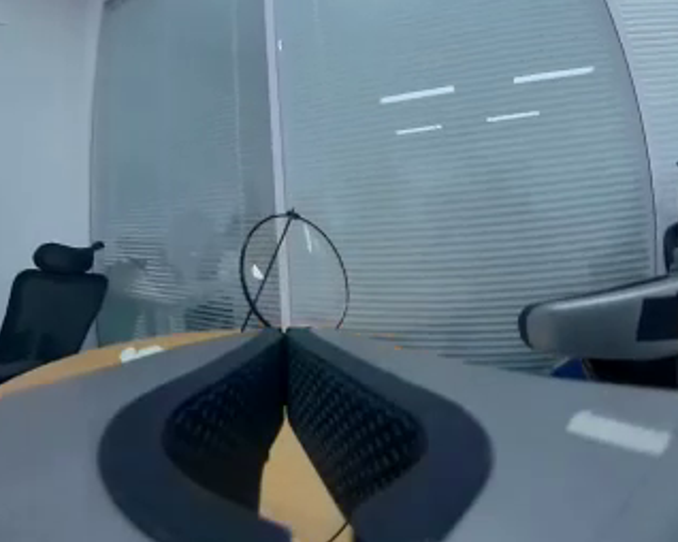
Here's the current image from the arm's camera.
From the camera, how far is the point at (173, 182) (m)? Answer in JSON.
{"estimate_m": 1.141}
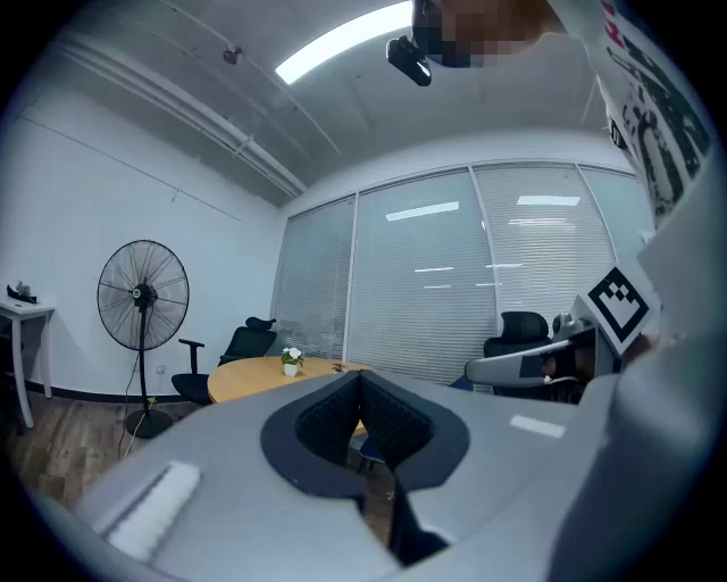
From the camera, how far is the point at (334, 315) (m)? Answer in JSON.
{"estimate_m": 1.516}
